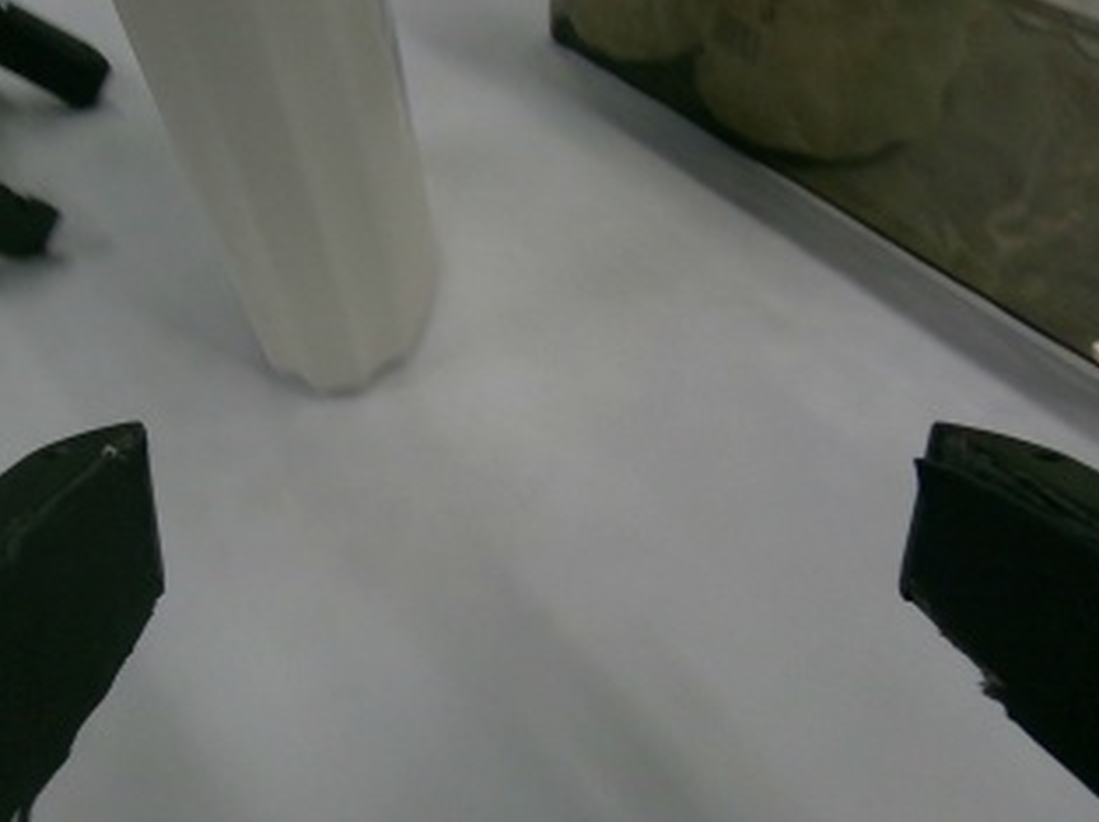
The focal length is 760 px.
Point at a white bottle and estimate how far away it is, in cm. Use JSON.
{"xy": [267, 57], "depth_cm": 14.3}
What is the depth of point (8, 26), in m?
0.277
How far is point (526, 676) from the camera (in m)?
0.168
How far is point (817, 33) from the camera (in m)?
0.208
